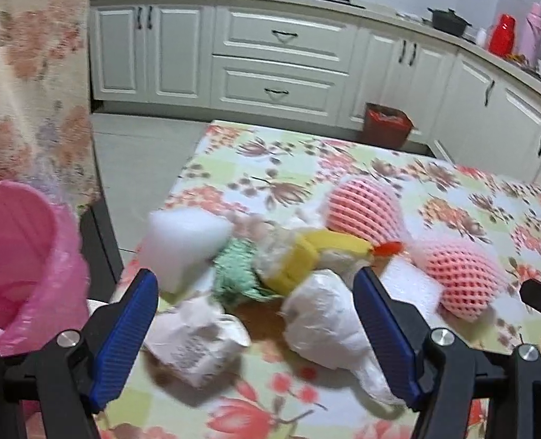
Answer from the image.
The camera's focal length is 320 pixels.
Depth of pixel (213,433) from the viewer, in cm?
20.7

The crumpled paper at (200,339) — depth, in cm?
21.8

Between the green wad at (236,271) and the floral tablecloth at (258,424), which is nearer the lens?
floral tablecloth

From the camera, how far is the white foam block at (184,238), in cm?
28.6

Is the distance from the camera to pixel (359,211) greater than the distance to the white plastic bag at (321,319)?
yep

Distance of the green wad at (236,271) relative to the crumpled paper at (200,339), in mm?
80

